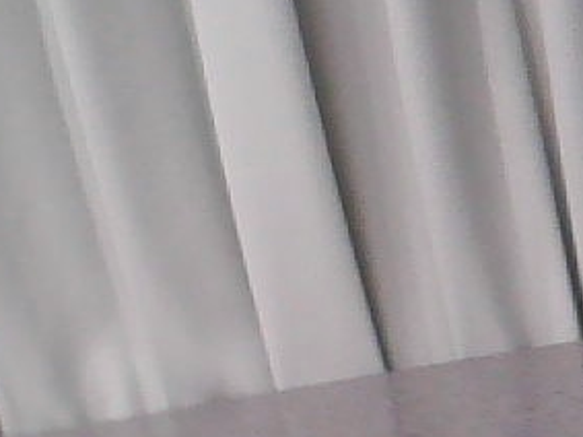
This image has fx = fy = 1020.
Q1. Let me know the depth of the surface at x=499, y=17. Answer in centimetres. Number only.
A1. 75.1

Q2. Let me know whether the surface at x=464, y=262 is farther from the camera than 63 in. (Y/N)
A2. N

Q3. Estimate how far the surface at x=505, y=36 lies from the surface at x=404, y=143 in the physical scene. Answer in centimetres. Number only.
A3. 10.8

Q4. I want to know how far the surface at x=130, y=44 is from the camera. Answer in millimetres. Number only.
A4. 799

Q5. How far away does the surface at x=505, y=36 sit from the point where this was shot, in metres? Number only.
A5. 0.753

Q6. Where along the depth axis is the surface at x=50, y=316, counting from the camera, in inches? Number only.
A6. 33.9

